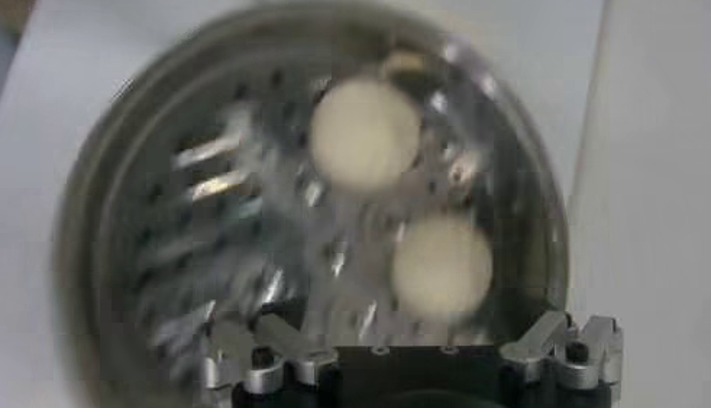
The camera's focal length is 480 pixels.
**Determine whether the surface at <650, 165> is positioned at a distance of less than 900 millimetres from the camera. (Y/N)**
Y

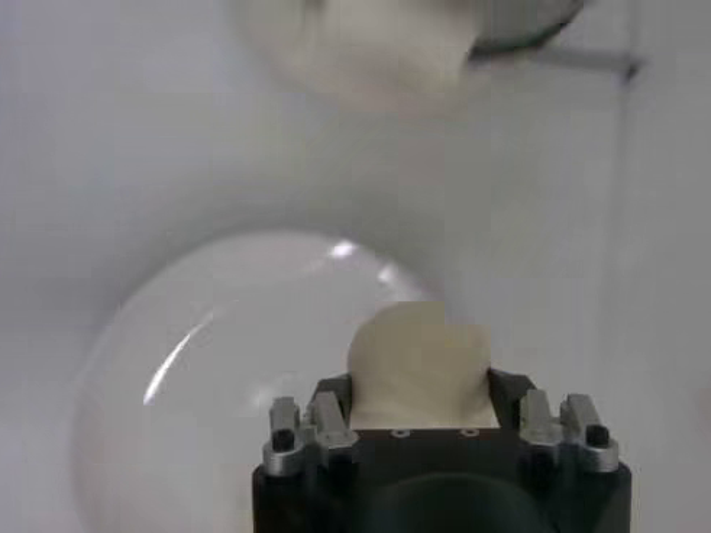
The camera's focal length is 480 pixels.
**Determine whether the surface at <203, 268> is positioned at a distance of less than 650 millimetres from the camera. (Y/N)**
Y

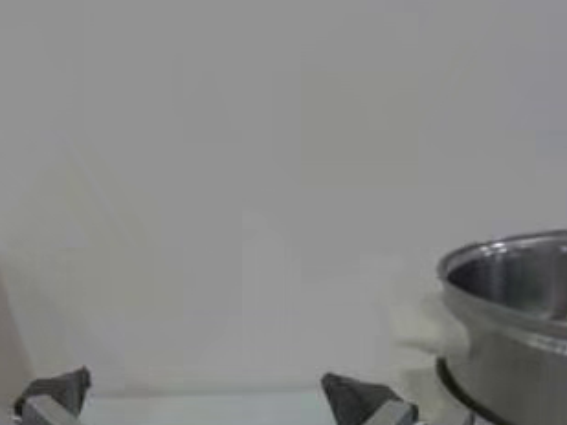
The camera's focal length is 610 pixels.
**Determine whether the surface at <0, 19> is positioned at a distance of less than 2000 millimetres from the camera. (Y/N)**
Y

